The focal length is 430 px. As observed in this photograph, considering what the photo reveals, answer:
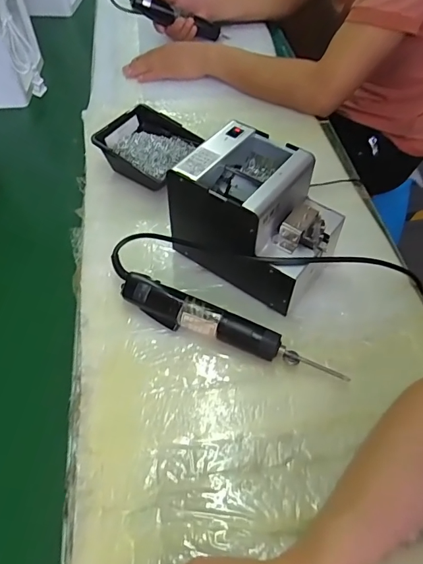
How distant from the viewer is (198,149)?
0.497 meters

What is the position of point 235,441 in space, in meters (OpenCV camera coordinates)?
(0.025, 0.164, 0.448)

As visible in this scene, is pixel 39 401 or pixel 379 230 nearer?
pixel 379 230

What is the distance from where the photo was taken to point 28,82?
81.4cm

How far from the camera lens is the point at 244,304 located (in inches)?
21.95

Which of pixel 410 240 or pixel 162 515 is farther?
pixel 410 240

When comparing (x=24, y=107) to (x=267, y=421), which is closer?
(x=267, y=421)

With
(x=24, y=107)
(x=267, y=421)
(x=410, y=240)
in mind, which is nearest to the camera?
(x=267, y=421)

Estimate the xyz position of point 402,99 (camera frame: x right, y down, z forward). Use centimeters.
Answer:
(38.3, -36.7, 86.0)

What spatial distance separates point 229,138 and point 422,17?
44.2 cm

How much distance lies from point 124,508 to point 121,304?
232 mm

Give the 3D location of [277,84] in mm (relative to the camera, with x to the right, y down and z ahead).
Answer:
(118, -352, 762)

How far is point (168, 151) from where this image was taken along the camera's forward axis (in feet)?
2.154

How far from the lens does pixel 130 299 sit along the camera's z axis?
1.716ft

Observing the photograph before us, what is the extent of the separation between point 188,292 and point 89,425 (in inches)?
7.75

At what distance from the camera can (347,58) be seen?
2.322 feet

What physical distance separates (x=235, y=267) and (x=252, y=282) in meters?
0.029

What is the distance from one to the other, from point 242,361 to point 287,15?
0.935 metres

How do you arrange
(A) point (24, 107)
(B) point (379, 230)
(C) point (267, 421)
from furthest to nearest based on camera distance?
1. (A) point (24, 107)
2. (B) point (379, 230)
3. (C) point (267, 421)

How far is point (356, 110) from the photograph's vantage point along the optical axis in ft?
2.992

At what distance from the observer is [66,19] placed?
1.145m

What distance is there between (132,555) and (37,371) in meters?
0.407

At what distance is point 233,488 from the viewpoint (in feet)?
1.387
